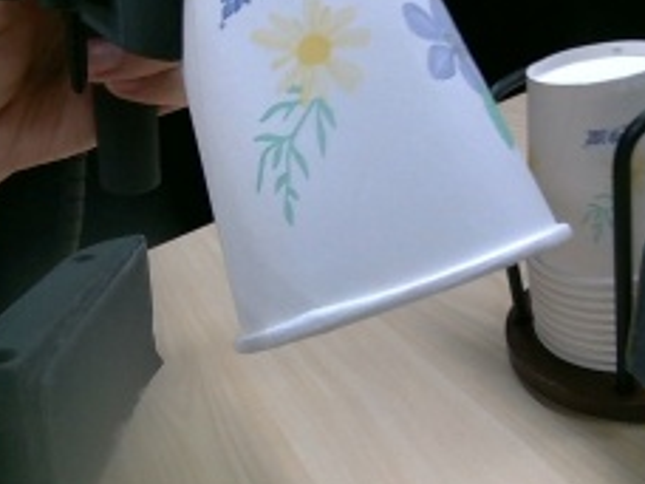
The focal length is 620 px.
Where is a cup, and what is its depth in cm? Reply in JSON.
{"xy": [374, 193], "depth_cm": 10.6}
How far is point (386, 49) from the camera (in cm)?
10.9
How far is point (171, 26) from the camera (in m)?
0.124
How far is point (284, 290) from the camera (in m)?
0.112
